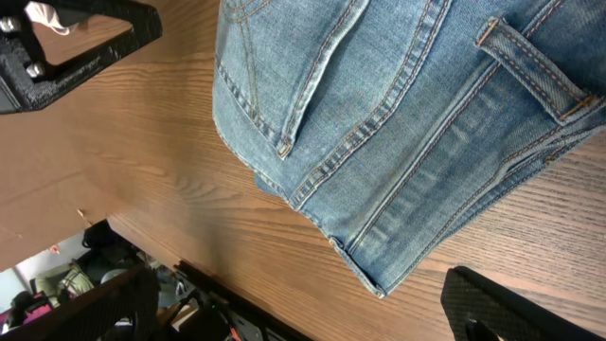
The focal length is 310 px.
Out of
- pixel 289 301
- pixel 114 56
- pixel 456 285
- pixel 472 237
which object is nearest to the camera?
pixel 456 285

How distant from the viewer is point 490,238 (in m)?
0.208

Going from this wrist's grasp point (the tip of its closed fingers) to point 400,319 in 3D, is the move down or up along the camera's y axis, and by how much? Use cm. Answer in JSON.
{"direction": "down", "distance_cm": 10.9}

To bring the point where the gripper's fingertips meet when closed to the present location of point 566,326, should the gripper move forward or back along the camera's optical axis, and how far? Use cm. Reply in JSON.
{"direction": "back", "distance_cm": 3.6}

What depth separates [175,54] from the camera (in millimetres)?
351

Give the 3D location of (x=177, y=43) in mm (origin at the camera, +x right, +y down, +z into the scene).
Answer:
(-137, -140, 340)

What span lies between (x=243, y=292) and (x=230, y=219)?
0.470 ft

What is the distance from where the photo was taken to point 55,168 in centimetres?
75.9

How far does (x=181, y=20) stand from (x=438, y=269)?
34.3 cm

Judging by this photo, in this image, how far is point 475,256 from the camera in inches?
8.64

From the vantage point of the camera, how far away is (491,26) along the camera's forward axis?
0.150m

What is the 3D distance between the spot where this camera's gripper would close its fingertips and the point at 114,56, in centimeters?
15.5

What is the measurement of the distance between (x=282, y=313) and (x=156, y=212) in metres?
0.321

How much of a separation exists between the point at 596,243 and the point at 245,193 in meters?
0.307

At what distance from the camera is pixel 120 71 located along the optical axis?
1.485 ft

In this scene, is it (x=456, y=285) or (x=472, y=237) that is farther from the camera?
(x=472, y=237)

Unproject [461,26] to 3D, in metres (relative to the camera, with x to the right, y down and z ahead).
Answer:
(0.083, -0.074, 0.157)

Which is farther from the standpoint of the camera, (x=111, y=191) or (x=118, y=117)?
(x=111, y=191)

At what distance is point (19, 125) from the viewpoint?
0.693m

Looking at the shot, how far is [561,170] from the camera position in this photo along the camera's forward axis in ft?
0.553

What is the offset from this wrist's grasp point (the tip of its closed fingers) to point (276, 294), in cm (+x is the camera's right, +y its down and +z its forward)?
(-3.2, 13.7, 32.6)

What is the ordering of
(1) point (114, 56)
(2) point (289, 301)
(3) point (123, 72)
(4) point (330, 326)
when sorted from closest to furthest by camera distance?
(1) point (114, 56) < (4) point (330, 326) < (2) point (289, 301) < (3) point (123, 72)

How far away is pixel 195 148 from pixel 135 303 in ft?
1.115

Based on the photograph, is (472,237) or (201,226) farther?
(201,226)

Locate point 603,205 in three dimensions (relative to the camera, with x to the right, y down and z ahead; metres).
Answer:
(0.162, 0.019, 0.163)

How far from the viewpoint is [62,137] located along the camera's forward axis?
76.1 centimetres

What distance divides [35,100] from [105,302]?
0.136m
